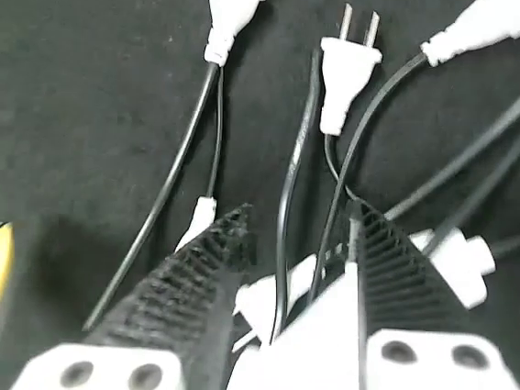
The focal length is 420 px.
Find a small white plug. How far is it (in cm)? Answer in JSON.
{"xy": [496, 17], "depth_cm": 17.4}
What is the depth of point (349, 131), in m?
0.19
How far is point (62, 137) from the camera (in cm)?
20.8
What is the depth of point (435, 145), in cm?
18.0
